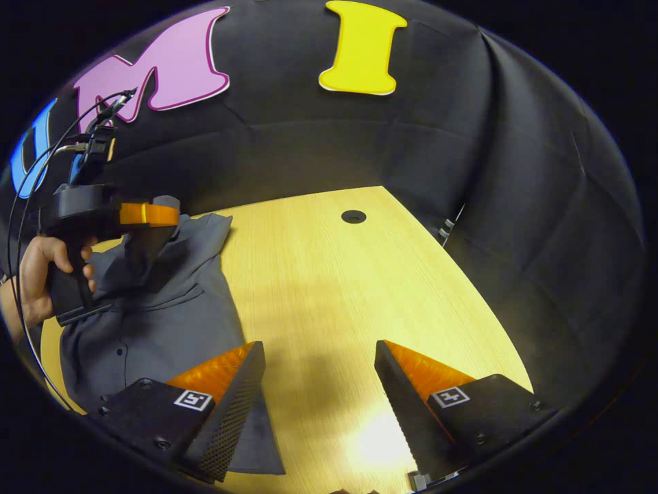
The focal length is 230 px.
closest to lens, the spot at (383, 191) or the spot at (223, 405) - the spot at (223, 405)
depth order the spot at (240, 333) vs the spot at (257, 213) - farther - the spot at (257, 213)
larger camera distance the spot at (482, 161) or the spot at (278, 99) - the spot at (482, 161)
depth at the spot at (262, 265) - 36 centimeters
